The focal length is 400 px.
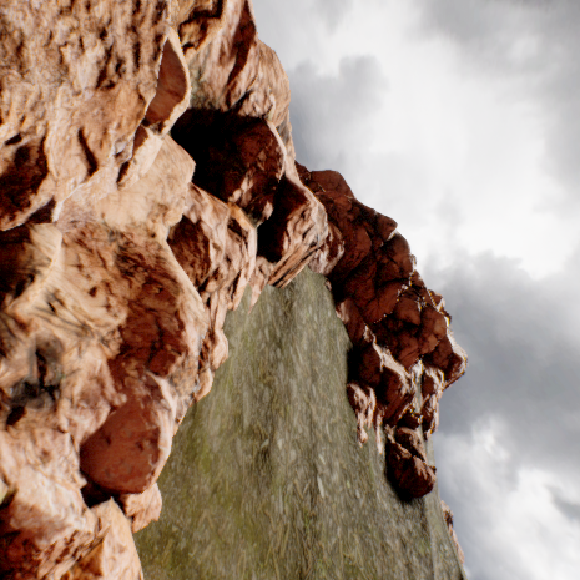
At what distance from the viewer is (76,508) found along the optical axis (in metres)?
8.70

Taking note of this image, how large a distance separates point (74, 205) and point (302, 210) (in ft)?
50.1

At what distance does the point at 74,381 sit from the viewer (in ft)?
30.7

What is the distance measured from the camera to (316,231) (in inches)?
1079

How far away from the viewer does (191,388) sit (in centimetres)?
1235

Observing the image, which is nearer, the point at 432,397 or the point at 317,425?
the point at 317,425

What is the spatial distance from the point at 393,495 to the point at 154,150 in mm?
43617

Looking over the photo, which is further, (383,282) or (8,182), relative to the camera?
(383,282)

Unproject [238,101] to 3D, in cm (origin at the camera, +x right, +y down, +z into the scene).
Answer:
(-269, -993, 2063)

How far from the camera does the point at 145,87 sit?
7565 millimetres

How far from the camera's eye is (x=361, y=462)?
39467mm

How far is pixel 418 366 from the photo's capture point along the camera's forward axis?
6371 centimetres

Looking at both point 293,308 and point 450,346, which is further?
point 450,346

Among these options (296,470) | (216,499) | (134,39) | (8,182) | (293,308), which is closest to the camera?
(8,182)

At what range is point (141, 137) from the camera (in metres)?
11.7

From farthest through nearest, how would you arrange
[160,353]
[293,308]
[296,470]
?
1. [293,308]
2. [296,470]
3. [160,353]

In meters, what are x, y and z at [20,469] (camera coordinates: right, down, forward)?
(-5.40, 3.58, 8.04)

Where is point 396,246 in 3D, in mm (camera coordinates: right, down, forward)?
(13330, -5609, 50328)

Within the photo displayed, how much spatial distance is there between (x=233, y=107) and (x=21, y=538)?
63.5 ft

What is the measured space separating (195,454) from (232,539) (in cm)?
531

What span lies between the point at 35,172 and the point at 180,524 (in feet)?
47.0

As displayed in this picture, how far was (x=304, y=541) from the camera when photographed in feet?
84.3

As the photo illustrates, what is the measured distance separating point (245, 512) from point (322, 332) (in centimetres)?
1979
